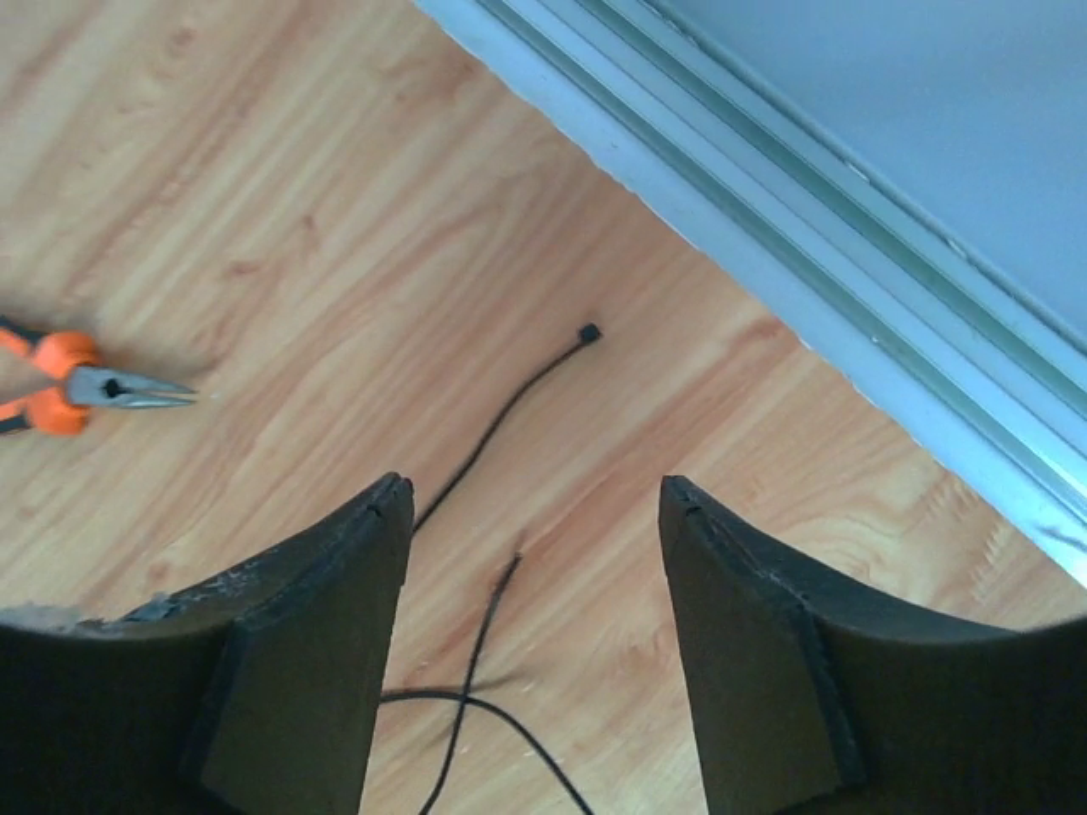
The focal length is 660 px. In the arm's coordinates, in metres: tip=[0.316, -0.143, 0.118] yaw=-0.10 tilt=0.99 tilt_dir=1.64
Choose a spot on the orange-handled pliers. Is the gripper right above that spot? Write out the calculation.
Orange-handled pliers: at (65, 355)
Going straight down, the gripper lands at: (591, 482)
Gap right in the picture ≈ -0.235 m
Gap up in the picture ≈ 0.055 m
Picture right, in the arm's axes = (cos(yaw), sin(yaw)) = (cos(-0.10), sin(-0.10)) = (0.995, -0.100)
Picture up, in the arm's axes = (-sin(yaw), cos(yaw)) = (0.100, 0.995)
Move = gap right × picture right + gap up × picture up = -0.235 × (0.995, -0.100) + 0.055 × (0.100, 0.995) = (-0.228, 0.078) m
Goal = tip + move = (0.316, -0.143) + (-0.228, 0.078) = (0.088, -0.065) m
Length of the move = √((-0.228)² + 0.078²) = 0.241 m
Lined up (within 0.02 m)? 0.241 ≥ 0.02, so no
